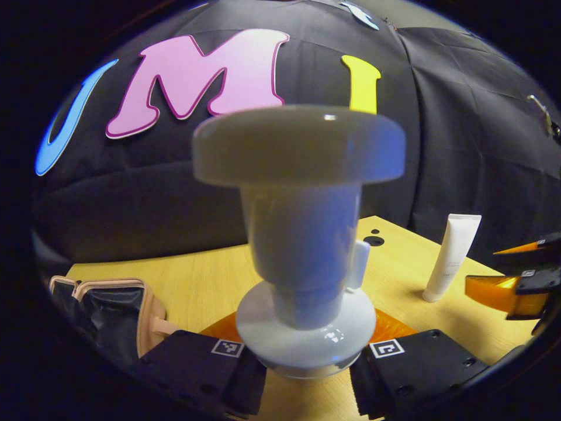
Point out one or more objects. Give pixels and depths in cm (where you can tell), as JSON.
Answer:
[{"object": "pump bottle", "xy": [304, 245]}, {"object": "tube", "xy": [452, 257], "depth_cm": 16.2}, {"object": "bench", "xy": [210, 280], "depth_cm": 31.3}, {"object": "suitcase", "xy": [105, 316]}]

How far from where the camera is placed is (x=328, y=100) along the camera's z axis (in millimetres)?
348

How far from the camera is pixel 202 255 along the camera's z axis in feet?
1.27

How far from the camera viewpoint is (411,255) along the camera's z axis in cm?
35.0

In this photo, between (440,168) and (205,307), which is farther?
(440,168)

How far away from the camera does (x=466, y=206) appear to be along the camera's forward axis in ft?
1.44

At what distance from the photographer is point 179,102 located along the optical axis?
24.4 cm

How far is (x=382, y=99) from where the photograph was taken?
39.5 cm

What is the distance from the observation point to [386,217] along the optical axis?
0.59 meters

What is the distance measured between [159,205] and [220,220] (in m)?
0.14

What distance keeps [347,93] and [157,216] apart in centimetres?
53.0

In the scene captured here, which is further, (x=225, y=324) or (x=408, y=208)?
(x=408, y=208)

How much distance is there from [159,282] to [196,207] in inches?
7.37

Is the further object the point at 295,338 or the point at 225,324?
the point at 225,324

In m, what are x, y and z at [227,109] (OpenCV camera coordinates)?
(-0.104, -0.208, 0.286)

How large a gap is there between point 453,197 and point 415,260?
0.41 meters

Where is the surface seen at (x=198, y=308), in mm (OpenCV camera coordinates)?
(-139, 173, 240)

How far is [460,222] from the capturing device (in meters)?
0.15
